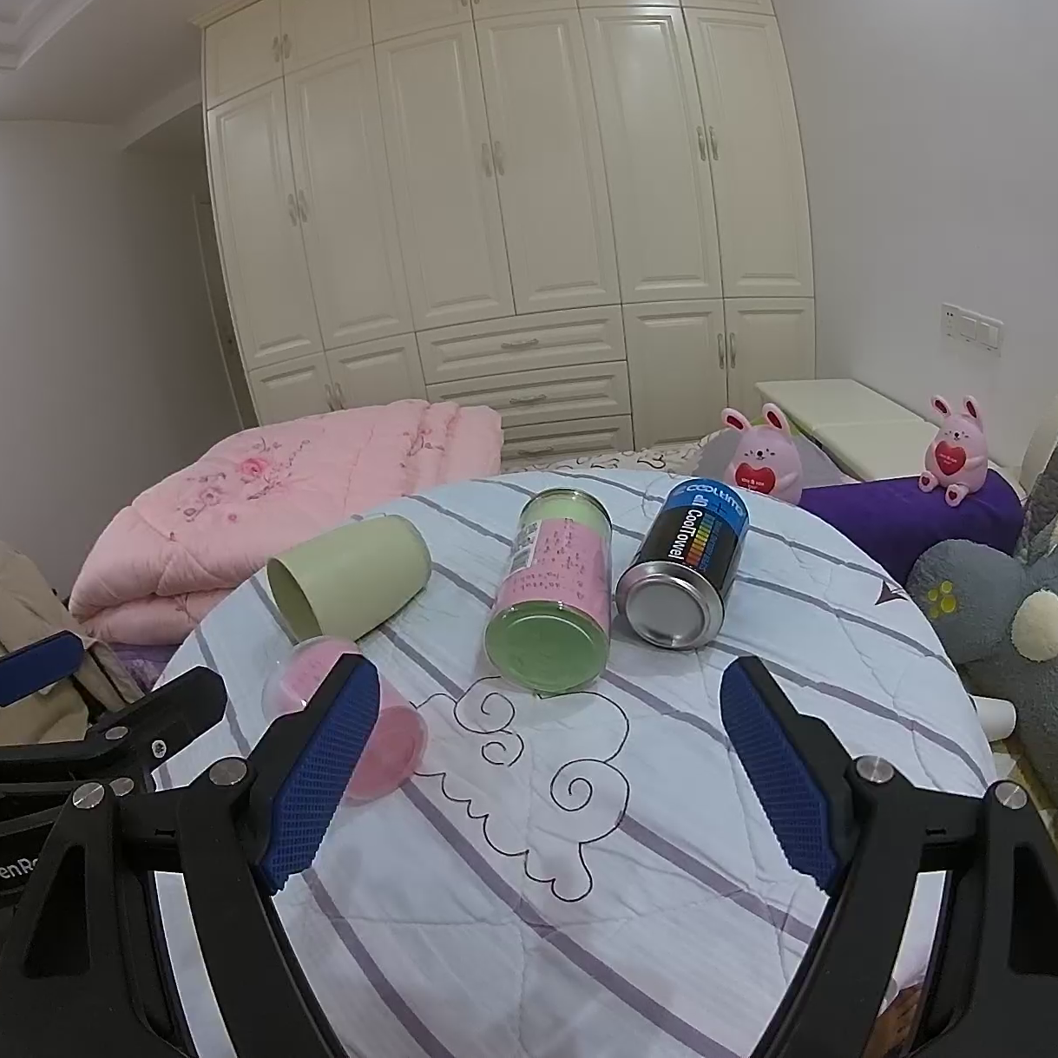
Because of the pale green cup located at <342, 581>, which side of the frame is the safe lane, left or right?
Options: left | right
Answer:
right
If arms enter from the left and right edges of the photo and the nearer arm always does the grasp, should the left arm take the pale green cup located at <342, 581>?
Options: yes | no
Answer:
yes
